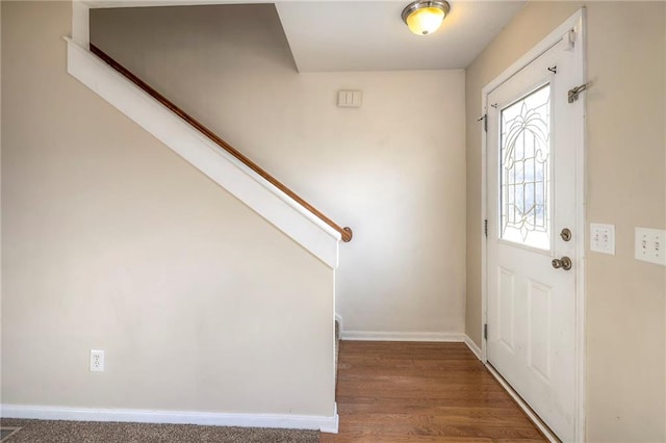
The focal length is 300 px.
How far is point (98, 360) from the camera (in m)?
1.545
